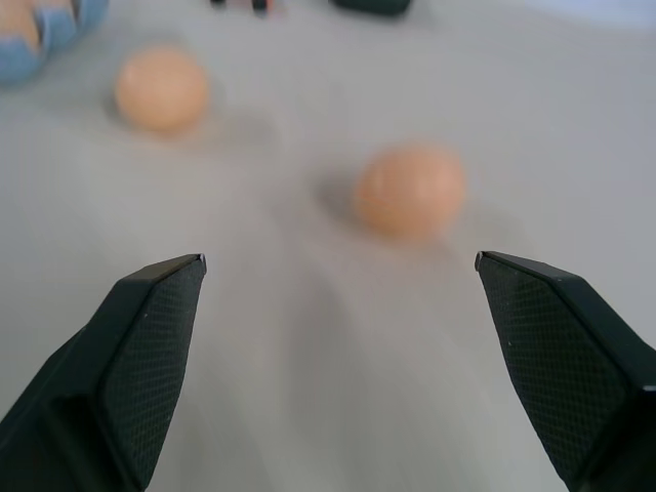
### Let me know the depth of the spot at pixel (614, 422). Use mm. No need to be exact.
about 60mm

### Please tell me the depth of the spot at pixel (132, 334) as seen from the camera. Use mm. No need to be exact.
about 63mm

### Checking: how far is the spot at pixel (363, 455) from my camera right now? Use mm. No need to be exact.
about 110mm

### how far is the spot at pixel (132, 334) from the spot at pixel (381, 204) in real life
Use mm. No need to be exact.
about 109mm

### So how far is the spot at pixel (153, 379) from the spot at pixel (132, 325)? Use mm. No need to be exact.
about 13mm

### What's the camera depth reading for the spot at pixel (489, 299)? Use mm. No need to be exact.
about 99mm

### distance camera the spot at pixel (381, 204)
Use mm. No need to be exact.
about 154mm

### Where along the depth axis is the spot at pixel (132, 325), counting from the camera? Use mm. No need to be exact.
about 64mm

